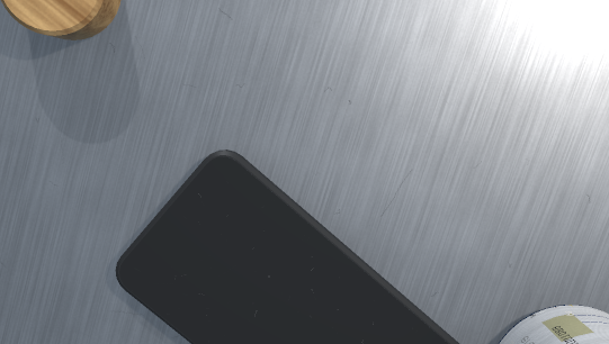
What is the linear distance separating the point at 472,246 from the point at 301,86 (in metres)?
0.09

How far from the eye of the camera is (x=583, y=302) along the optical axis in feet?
0.81

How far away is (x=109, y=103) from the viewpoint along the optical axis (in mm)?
241

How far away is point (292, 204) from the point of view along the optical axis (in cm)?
23.7

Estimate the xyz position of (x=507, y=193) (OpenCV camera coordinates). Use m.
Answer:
(0.081, 0.009, 0.242)

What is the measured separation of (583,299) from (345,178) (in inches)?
4.35

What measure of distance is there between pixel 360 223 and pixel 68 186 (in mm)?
116

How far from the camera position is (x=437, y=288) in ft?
0.81

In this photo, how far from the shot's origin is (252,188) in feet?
0.77

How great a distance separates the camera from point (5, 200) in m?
0.25

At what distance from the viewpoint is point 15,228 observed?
9.74 inches

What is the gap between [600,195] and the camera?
0.793 feet

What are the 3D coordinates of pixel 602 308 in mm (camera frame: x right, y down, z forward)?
(123, 56, 247)
